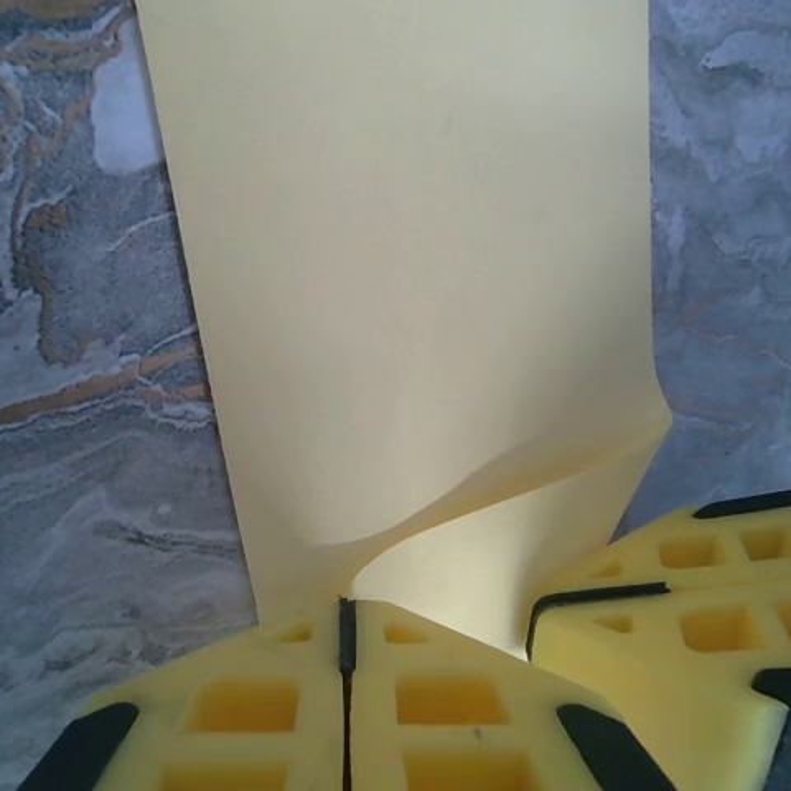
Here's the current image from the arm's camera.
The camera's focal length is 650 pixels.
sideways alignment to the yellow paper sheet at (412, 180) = 1.0 cm right.
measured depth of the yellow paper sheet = 9.8 cm.
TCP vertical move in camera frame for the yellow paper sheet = Up.
